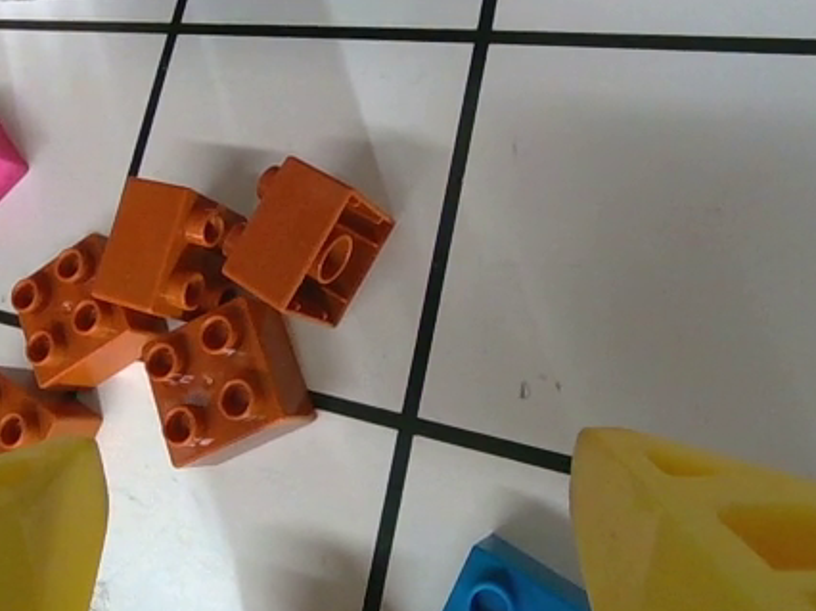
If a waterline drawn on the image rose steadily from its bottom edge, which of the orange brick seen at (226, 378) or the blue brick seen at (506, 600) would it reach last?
the orange brick

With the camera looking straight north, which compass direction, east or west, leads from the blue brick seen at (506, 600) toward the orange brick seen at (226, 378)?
west

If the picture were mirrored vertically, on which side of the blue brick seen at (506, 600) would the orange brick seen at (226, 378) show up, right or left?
left

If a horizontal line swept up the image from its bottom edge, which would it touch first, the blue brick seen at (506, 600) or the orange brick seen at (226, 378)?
the blue brick

